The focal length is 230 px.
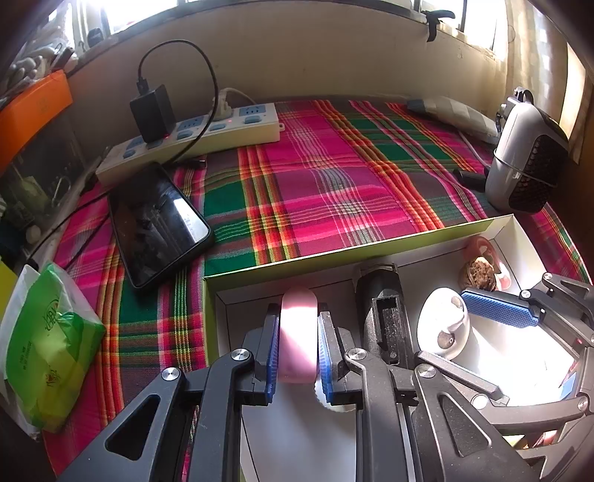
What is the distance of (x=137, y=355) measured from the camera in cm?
11.2

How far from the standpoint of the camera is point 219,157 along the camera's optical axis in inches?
8.80

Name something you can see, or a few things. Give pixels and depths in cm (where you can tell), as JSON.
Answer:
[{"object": "power strip", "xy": [190, 134], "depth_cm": 21.8}, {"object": "pink oblong case", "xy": [298, 333], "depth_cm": 10.0}, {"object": "green tissue pack", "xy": [44, 345]}, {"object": "phone", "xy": [156, 222], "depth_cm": 16.3}, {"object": "small heater", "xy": [527, 170]}]

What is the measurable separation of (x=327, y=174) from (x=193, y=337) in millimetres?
172

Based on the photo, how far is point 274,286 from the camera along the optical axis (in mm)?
125

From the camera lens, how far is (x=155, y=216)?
0.167 meters

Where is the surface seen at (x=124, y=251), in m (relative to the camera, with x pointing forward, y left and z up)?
(0.147, 0.139, 0.000)

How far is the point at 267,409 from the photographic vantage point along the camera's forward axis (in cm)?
9.9

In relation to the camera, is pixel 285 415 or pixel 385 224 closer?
pixel 285 415

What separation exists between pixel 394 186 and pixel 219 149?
191 mm

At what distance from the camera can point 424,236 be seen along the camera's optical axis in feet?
0.393

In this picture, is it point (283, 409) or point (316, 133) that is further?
point (316, 133)

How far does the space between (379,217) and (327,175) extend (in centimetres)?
6.3

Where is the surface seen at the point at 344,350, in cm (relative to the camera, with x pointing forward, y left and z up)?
(8.2, -1.9, -3.8)

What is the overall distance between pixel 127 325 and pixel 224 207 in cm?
12.1

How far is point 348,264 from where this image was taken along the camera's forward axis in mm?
124

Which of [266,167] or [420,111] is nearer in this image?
[266,167]

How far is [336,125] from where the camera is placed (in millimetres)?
269
